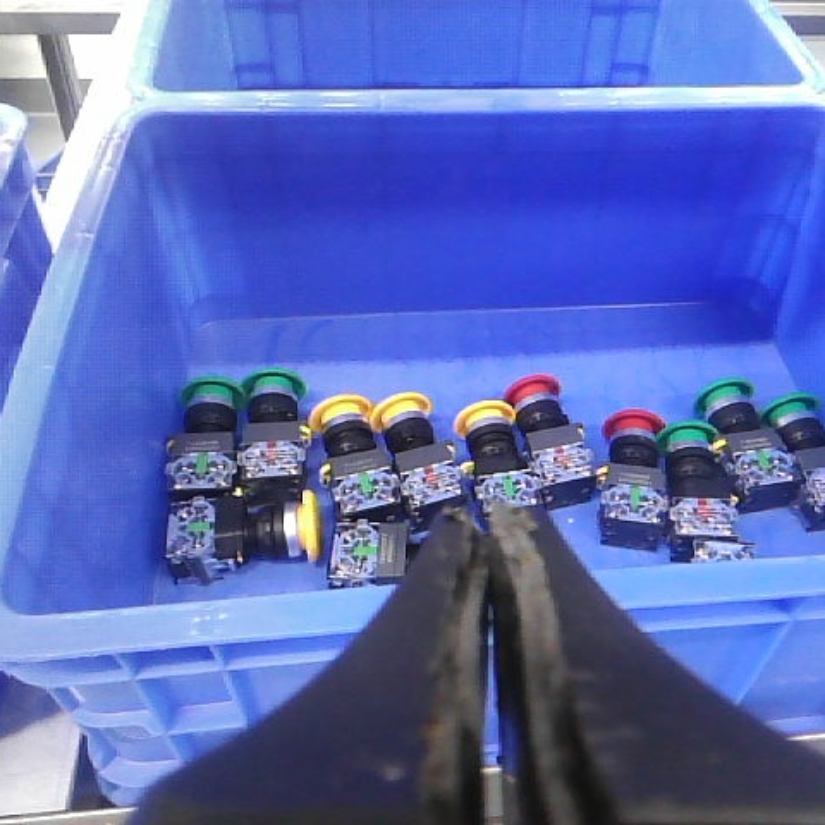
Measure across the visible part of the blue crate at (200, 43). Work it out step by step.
Actual span ≈ 42.5 cm
Opposite edges: (139, 47), (801, 43)
Span in the image = √((801 - 139)² + (47 - 43)²) = 662 px
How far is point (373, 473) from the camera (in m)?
0.46
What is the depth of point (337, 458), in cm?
46.6
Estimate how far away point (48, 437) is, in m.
0.32
